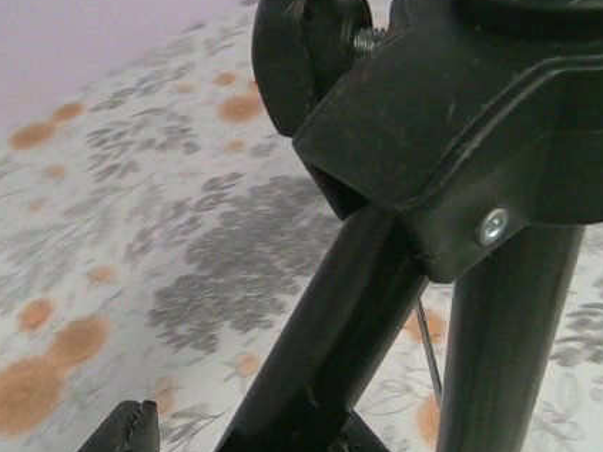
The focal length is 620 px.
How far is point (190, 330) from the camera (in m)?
0.34
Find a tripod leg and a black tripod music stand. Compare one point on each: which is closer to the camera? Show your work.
Tripod leg: pixel (511, 290), depth ≈ 10.7 cm
Black tripod music stand: pixel (590, 76), depth ≈ 7.6 cm
Comparison: 7.6 < 10.7
Closer to the camera: black tripod music stand
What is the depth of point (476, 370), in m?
0.12
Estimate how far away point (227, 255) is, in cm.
37.5
